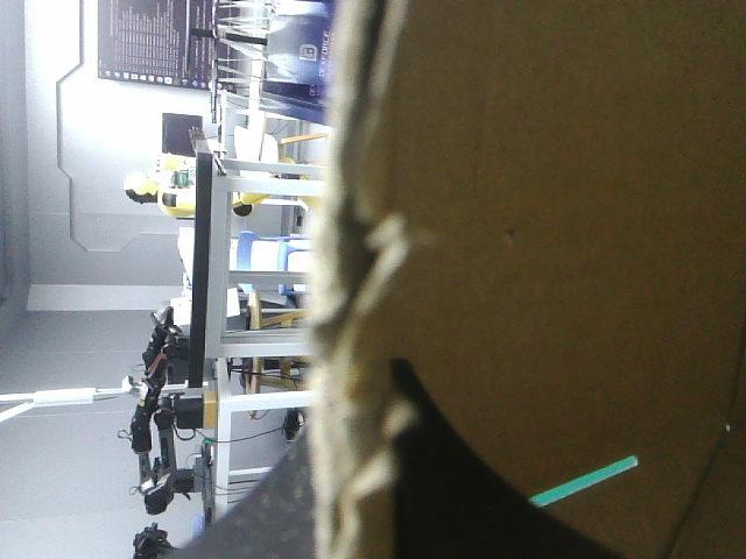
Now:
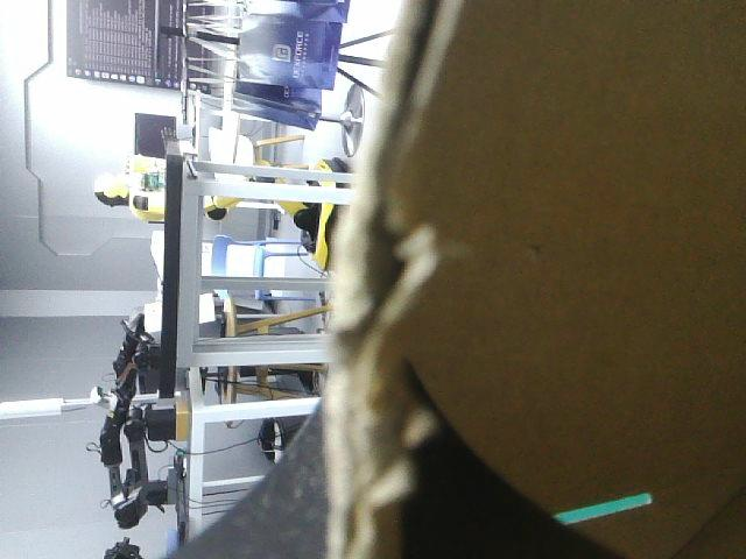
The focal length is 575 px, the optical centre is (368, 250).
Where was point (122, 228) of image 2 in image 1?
[151, 225]
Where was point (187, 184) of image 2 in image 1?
[215, 181]
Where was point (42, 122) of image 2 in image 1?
[74, 122]
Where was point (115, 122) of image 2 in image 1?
[144, 121]
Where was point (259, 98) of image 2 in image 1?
[285, 97]
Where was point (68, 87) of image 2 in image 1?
[98, 88]
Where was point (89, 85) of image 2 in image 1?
[118, 86]
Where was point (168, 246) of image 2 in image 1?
[197, 241]
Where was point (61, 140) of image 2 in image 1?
[91, 139]
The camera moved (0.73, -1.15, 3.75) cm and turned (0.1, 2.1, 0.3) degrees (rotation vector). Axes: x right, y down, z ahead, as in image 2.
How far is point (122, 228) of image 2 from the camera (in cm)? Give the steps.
Same point in image 1: (151, 225)
Lens distortion: small
With the camera's turn undone = (151, 225) rotated by (-0.1, -2.1, -0.3) degrees = (126, 227)
Disparity in x = 126 - 122 = 4 px, too small to triangulate
Depth: about 488.6 cm
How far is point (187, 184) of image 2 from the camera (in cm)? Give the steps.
Same point in image 1: (215, 181)
Lens distortion: small
With the camera's turn undone = (215, 181) rotated by (-0.1, -2.1, -0.3) degrees = (192, 182)
Disparity in x = 192 - 187 = 5 px, too small to triangulate
Depth: about 185.5 cm
